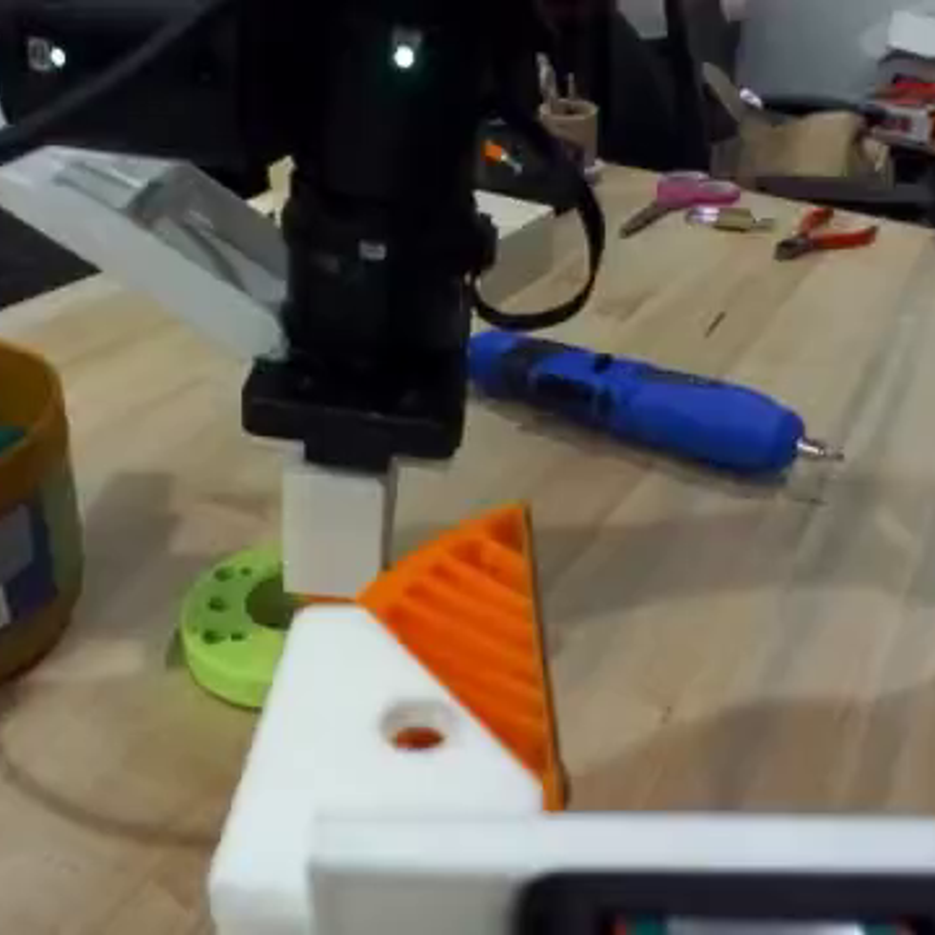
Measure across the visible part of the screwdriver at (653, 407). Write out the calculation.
True size ~ 4.3 cm
Edges: (644, 444), (663, 368)
Size in pixels = sqrt((663 - 644)**2 + (444 - 368)**2) = 78 px
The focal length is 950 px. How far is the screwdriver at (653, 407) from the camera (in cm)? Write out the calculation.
Depth = focal length * true size / size in pixels = 950 * 4.3 / 78 = 52.4 cm
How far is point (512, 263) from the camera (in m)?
0.698
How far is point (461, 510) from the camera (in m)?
0.478
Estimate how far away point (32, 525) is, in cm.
34.2
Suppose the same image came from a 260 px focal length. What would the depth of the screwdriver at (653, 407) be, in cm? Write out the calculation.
Depth = focal length * true size / size in pixels = 260 * 4.3 / 78 = 14.3 cm
